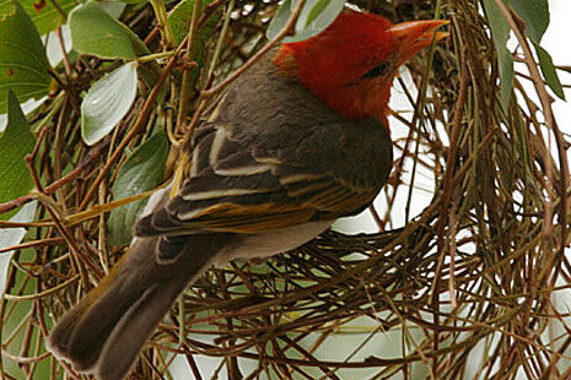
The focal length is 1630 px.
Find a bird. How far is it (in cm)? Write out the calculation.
Position in the image: (253, 180)
Edge pixels: (69, 364), (445, 22)
Apparent span = √((445 - 69)² + (364 - 22)²) = 508 px
Actual span ≈ 13.0 cm
Distance from the camera = focal length · actual span / apparent span = 1630 · 13.0 / 508 = 41.7 cm
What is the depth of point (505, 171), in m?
0.422
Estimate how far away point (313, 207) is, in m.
0.415
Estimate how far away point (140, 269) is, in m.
0.389
